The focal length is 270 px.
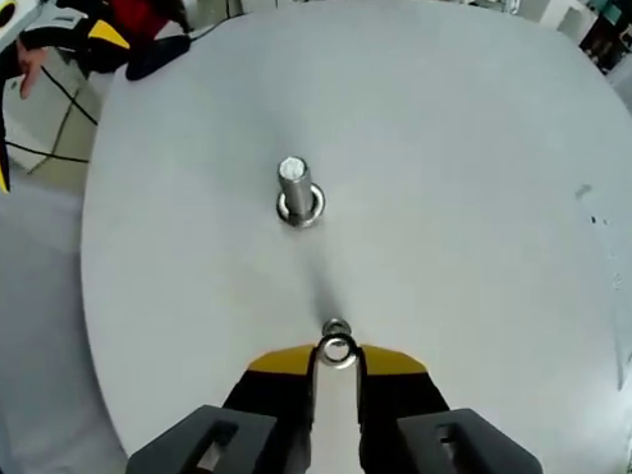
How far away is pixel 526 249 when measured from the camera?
20.1cm

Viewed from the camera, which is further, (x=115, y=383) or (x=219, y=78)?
(x=219, y=78)

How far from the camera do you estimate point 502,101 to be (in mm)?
256

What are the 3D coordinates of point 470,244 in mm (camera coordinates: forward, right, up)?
(206, 131, -7)

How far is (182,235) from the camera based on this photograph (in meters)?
0.217

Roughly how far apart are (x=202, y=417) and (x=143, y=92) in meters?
0.393

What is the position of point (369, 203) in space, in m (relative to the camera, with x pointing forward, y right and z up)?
(0.219, 0.044, 0.027)

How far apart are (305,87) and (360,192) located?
13.9cm

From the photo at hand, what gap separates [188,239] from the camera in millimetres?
216

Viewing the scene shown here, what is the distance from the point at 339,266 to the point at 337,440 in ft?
0.458

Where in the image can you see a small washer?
[339, 351]

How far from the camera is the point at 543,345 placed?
0.174m

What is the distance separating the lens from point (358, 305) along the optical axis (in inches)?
7.72

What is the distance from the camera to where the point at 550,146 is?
0.237 metres

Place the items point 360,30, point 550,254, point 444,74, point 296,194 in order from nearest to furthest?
point 296,194 → point 550,254 → point 444,74 → point 360,30

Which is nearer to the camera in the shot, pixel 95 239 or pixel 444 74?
pixel 95 239

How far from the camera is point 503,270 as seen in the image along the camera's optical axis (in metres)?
0.198

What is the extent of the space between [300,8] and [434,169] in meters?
0.351
